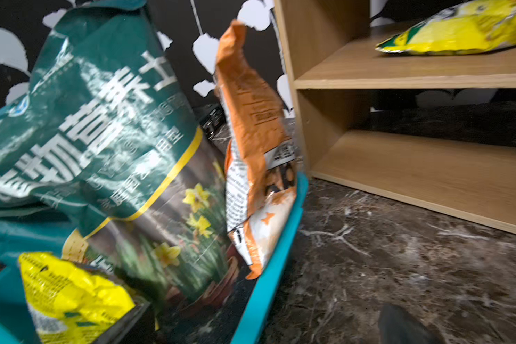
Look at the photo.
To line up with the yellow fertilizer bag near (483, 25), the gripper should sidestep right.
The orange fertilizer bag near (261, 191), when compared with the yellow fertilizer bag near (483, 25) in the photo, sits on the left.
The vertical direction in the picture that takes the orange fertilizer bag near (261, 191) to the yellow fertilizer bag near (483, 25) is up.
